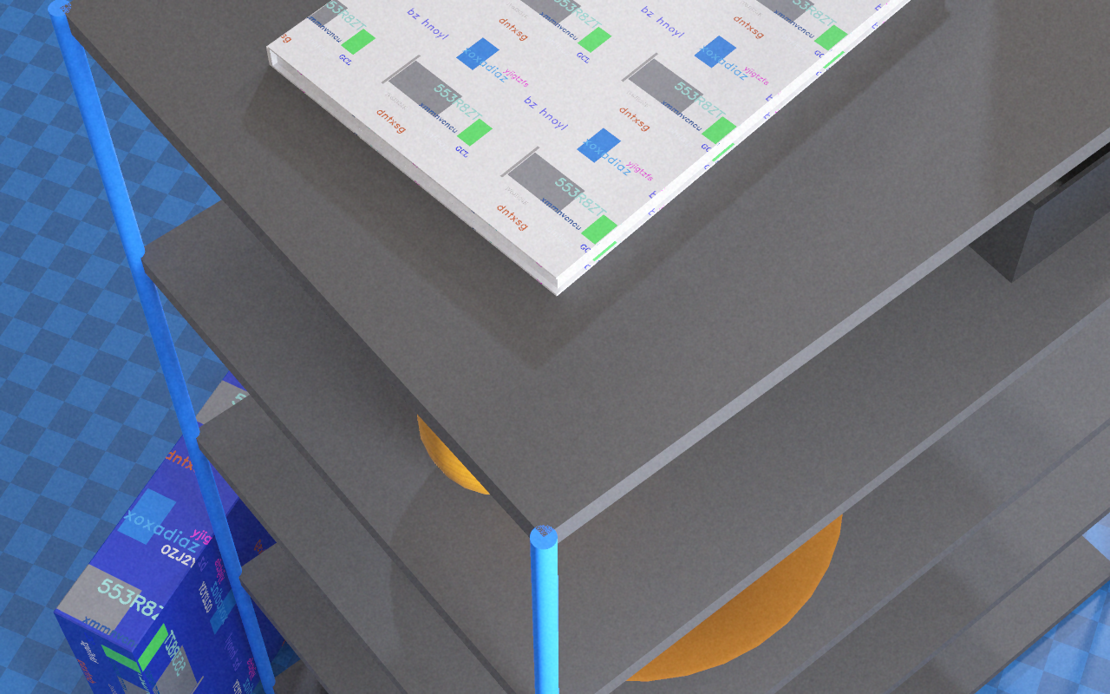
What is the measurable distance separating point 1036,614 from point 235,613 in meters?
0.514

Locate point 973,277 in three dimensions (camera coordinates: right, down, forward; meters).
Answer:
(0.182, -0.030, 0.855)

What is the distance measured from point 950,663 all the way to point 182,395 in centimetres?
55.7

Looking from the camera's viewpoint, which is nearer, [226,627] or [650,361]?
[650,361]

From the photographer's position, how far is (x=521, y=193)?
0.672 metres

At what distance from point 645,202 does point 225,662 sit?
0.622m

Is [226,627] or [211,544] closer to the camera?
[211,544]

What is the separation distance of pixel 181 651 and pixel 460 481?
0.413 metres

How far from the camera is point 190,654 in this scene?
113.7 cm

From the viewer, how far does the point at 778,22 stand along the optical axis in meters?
0.715

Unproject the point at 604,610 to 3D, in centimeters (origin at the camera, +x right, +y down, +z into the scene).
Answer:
(1.9, 10.3, 76.8)

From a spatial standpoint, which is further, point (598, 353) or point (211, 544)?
point (211, 544)

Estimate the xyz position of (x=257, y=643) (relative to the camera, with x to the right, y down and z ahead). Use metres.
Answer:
(-0.181, 0.180, 1.194)

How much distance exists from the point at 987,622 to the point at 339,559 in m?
0.505

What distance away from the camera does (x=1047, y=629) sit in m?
1.274

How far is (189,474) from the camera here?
1119mm

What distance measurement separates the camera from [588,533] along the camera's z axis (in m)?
0.787

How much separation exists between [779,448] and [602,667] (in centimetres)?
12.2

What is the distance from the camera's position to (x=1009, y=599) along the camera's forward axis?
1282mm

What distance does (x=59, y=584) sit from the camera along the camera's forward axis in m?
1.303

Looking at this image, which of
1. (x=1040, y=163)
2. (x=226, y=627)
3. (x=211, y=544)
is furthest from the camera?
(x=226, y=627)

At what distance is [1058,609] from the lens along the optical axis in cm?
127.7

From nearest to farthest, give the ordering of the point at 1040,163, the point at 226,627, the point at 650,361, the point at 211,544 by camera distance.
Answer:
the point at 650,361 → the point at 1040,163 → the point at 211,544 → the point at 226,627
